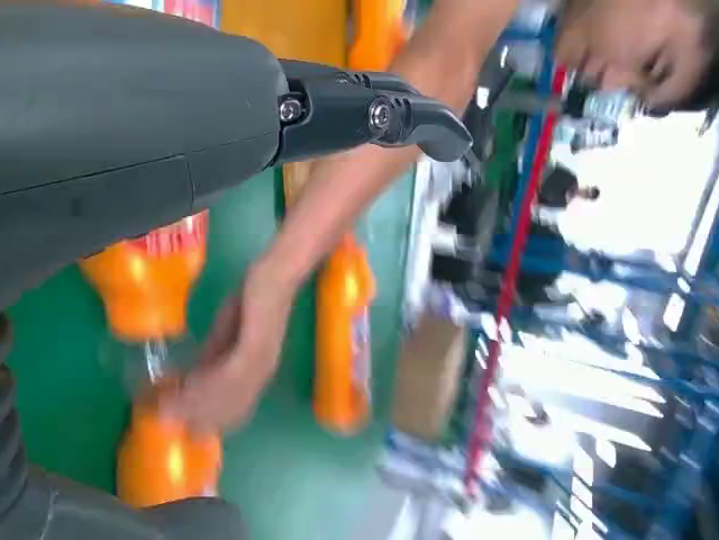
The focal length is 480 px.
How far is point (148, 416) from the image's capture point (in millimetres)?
368

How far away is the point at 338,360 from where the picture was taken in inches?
25.87

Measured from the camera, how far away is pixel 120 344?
37.1 cm

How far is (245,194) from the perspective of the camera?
18.99 inches

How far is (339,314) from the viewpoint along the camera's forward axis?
2.071 feet

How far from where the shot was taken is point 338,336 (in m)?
0.644

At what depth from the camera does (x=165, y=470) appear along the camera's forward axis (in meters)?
0.366

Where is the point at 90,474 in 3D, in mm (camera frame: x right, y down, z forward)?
(-213, 161, 369)

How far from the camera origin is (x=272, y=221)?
53.4cm

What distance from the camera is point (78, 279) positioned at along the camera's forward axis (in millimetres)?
328
